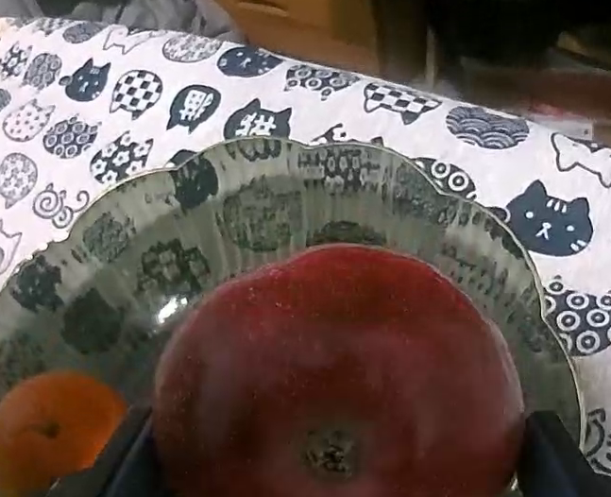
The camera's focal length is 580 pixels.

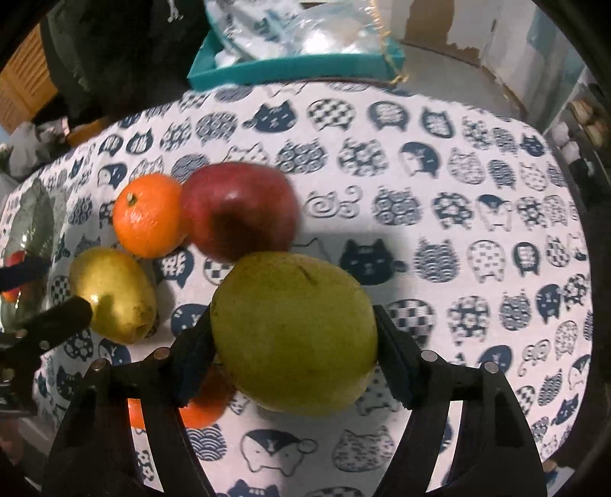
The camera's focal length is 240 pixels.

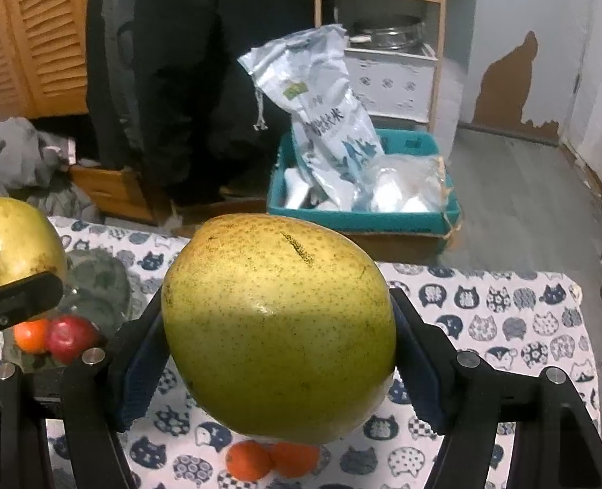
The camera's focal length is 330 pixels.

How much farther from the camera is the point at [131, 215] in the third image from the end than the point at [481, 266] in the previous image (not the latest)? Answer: 0.131m
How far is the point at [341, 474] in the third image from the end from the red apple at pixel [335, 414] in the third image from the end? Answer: 0.011m
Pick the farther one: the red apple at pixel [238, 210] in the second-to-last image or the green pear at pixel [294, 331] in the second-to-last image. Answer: The red apple
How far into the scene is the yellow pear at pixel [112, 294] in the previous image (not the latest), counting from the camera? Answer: 0.109m
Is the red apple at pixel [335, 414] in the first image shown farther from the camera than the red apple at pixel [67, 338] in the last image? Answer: No
